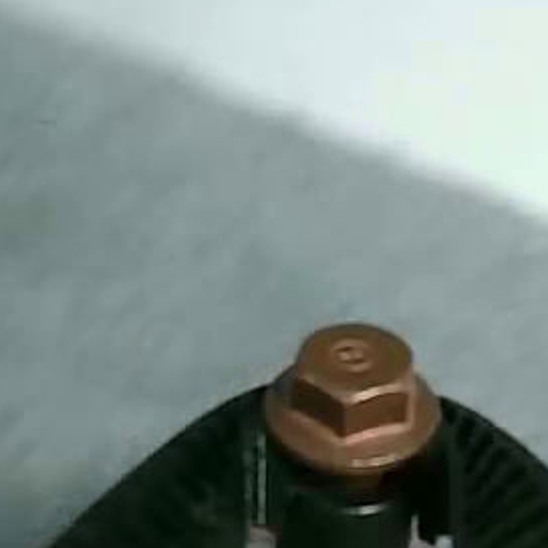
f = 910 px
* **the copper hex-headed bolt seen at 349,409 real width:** 1.9 cm
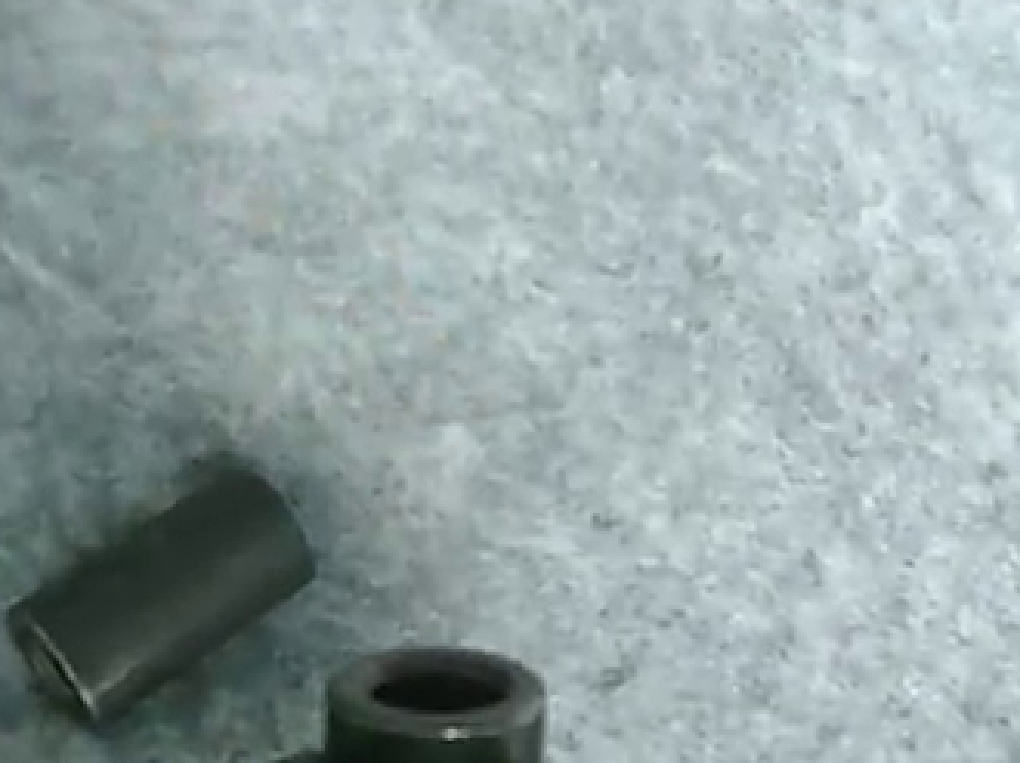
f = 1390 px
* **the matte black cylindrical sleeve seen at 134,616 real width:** 1.7 cm
